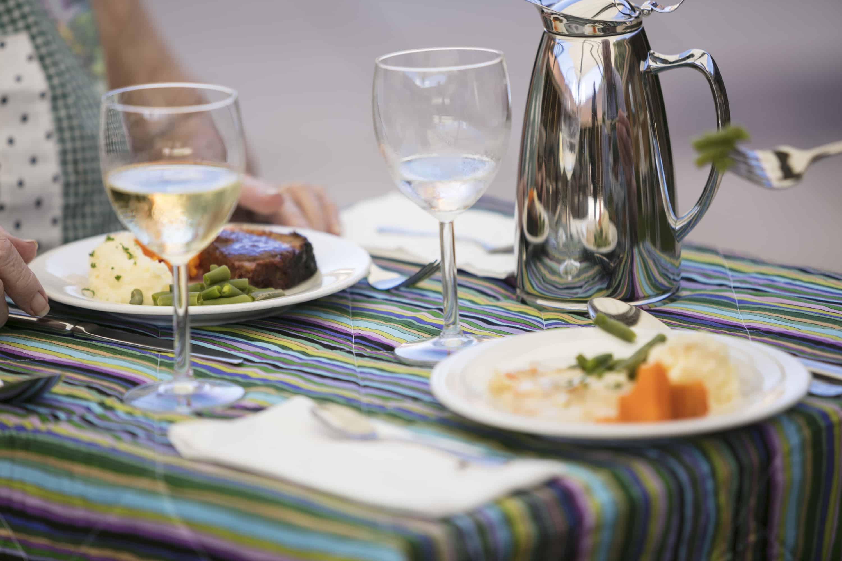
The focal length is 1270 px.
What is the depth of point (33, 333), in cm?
93.3
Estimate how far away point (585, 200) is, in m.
0.943
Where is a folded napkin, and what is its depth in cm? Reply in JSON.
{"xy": [354, 463], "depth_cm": 67.4}
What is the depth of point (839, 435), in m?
0.742
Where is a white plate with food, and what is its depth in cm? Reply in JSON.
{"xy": [609, 388], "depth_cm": 73.2}
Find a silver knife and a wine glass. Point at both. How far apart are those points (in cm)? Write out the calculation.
Silver knife: pixel (114, 336), depth: about 90.5 cm
Wine glass: pixel (175, 199), depth: about 73.4 cm
Difference in the image plane: about 11.5 cm
Depth difference = 90.5 - 73.4 = 17.1 cm
Total distance = sqrt(difference in the image plane^2 + depth difference^2) = sqrt(11.5^2 + 17.1^2) = 20.6 cm
